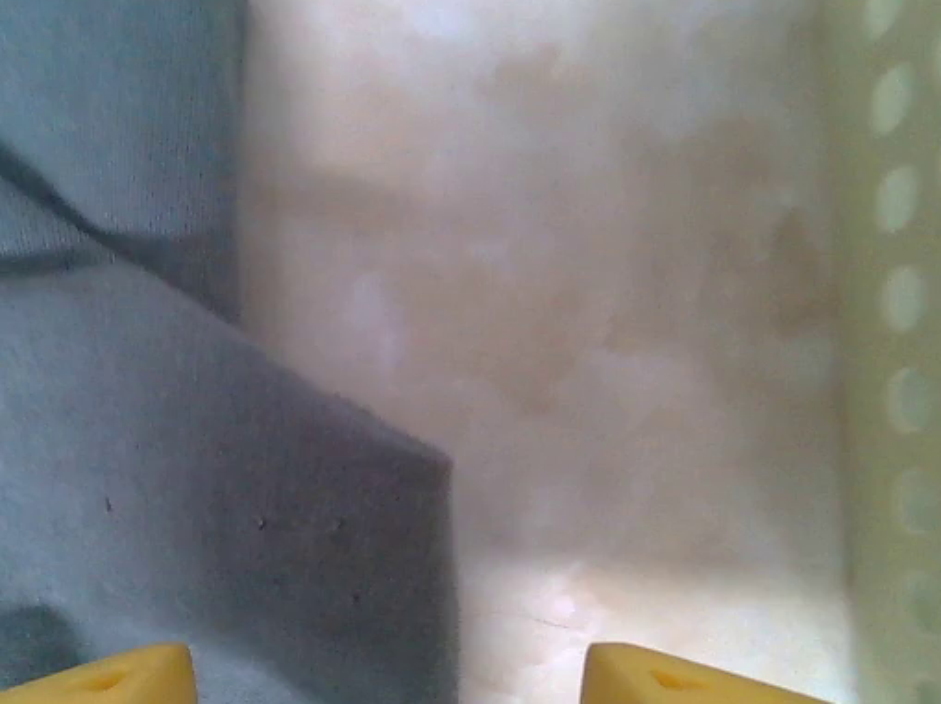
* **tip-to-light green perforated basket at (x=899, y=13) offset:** 7.0 centimeters right, 7.8 centimeters up, 4.4 centimeters forward
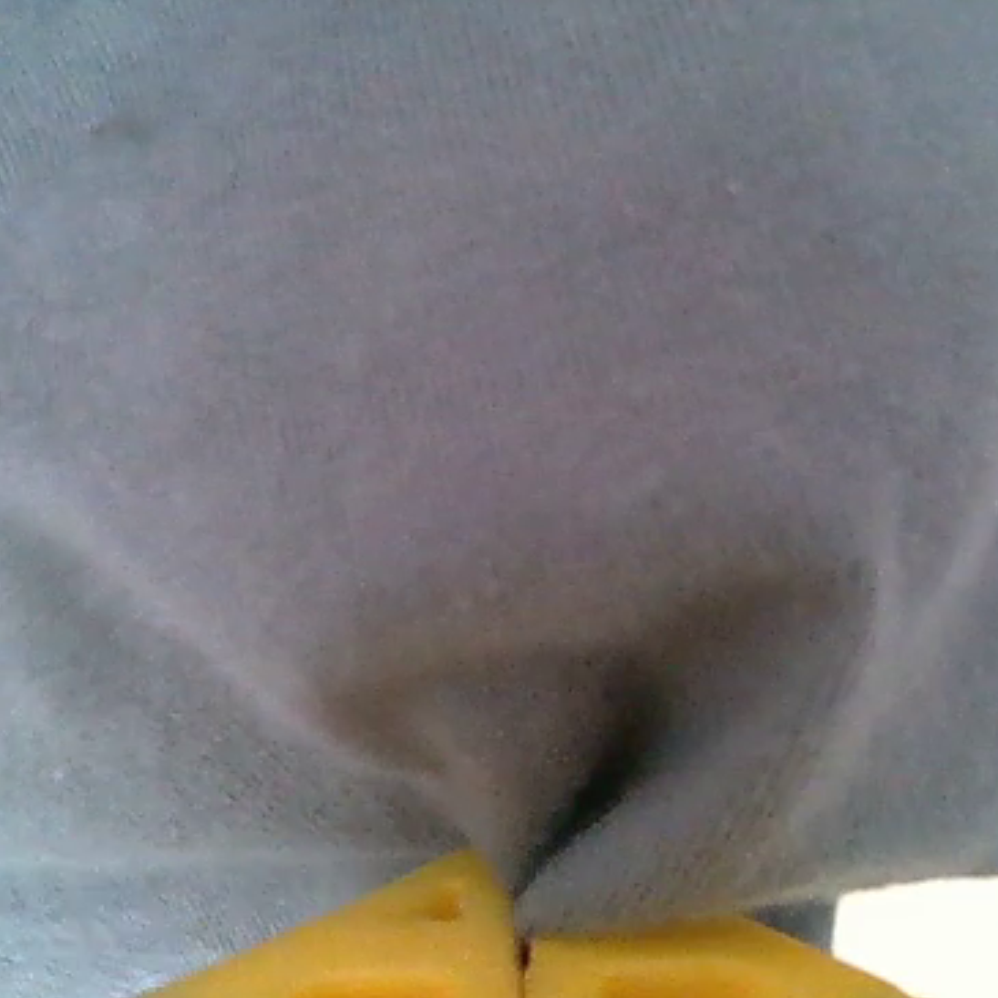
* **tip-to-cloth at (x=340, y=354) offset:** 1.4 centimeters left, 4.7 centimeters up, 1.0 centimeters forward
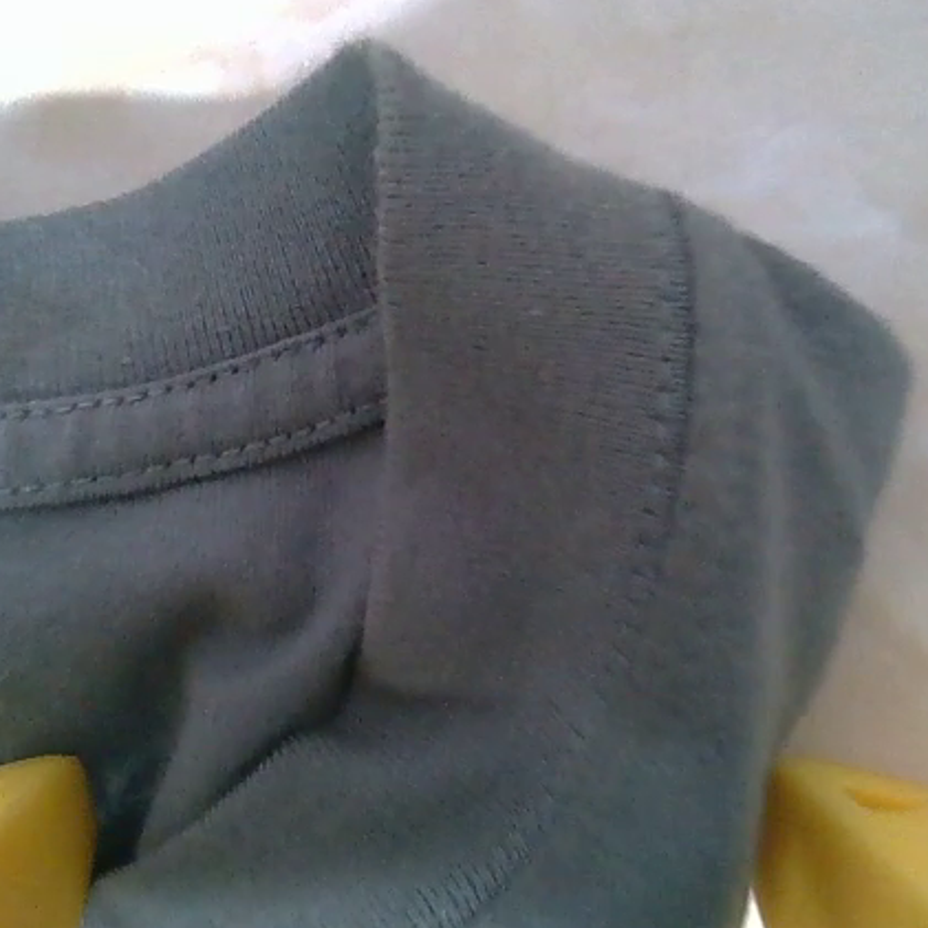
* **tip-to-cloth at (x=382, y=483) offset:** 0.4 centimeters left, 3.5 centimeters up, 0.7 centimeters forward
